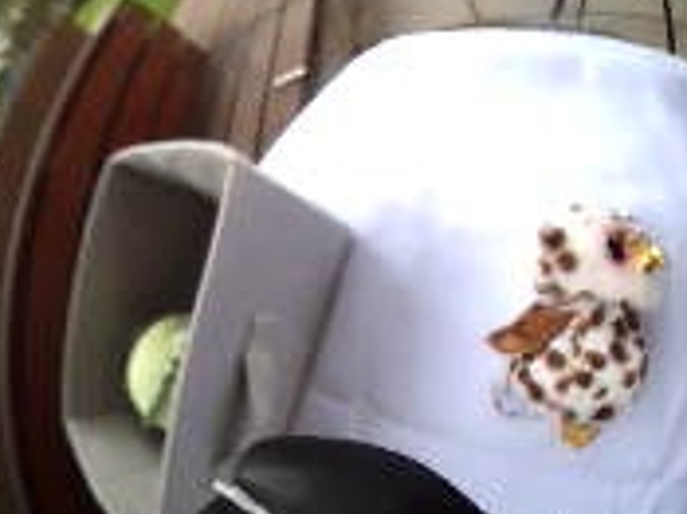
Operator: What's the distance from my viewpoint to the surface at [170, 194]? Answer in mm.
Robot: 317 mm
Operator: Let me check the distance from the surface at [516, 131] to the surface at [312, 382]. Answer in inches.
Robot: 11.7 in
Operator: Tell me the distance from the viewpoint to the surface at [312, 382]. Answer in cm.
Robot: 28.2 cm
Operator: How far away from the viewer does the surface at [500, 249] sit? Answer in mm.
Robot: 238 mm
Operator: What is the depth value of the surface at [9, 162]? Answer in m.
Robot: 0.644 m
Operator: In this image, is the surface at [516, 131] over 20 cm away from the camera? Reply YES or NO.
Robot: YES
